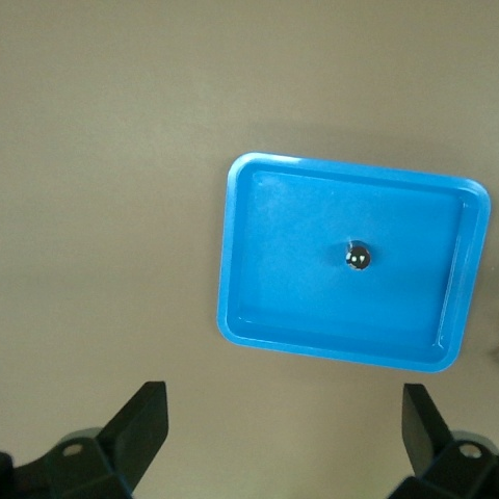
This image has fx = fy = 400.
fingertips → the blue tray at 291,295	0.41 m
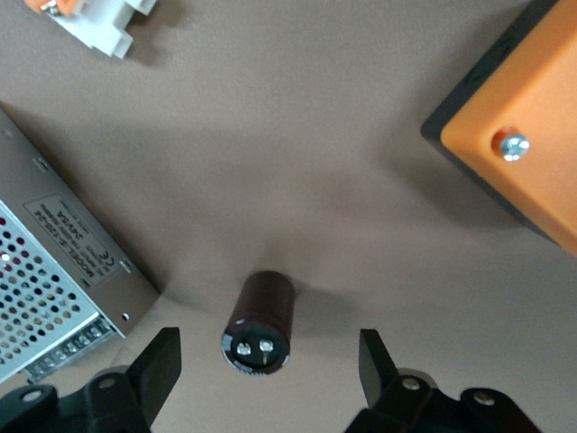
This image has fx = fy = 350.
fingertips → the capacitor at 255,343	0.02 m
